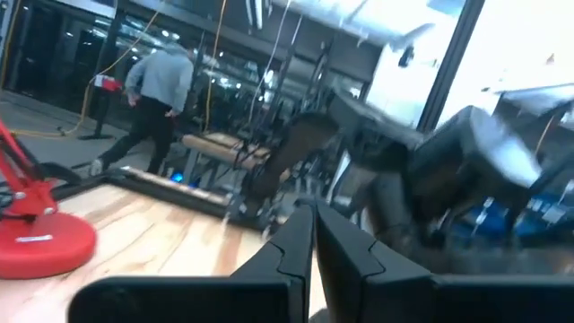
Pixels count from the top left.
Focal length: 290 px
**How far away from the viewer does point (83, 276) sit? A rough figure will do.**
It's about 38 cm away.

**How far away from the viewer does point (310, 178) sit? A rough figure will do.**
It's about 262 cm away.

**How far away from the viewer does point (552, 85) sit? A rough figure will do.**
It's about 317 cm away.

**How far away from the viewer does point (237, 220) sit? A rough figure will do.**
It's about 74 cm away.

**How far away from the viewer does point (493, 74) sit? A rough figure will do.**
It's about 329 cm away.

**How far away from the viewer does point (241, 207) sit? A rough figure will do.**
It's about 76 cm away.

